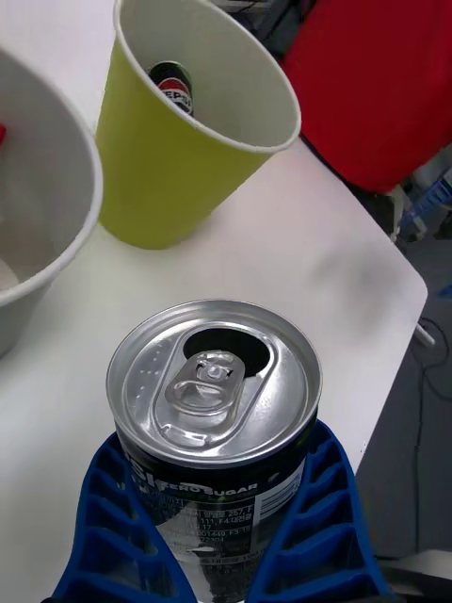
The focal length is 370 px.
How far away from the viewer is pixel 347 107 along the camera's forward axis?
2.533 feet

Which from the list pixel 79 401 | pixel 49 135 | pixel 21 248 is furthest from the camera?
pixel 79 401

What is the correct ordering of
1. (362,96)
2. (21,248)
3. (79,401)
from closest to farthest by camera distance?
(21,248) < (79,401) < (362,96)

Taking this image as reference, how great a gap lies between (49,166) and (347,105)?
70.7 cm

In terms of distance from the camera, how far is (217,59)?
1.448 ft

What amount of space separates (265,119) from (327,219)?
356mm

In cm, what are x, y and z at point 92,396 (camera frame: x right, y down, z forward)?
(-14.1, 9.9, 39.5)

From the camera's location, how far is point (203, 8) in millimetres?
398

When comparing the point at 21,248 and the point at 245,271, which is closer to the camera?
the point at 21,248

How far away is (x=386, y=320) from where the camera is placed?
2.398 ft

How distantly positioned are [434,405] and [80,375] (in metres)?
2.20

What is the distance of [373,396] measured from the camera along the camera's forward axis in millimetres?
628

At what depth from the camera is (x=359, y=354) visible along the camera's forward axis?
0.65 metres

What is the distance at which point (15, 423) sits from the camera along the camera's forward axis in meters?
0.35

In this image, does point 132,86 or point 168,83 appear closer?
point 132,86

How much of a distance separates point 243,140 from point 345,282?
354 mm

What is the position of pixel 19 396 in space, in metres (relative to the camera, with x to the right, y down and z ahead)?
(-0.201, 0.091, 0.360)

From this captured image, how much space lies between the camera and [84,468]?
14.35 inches

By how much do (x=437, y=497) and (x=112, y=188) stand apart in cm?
211.9

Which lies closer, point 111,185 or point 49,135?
point 49,135

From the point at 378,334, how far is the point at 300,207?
0.935 feet

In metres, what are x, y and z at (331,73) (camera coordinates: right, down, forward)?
(0.221, -0.474, 0.757)

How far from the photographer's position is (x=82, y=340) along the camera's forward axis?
16.24 inches
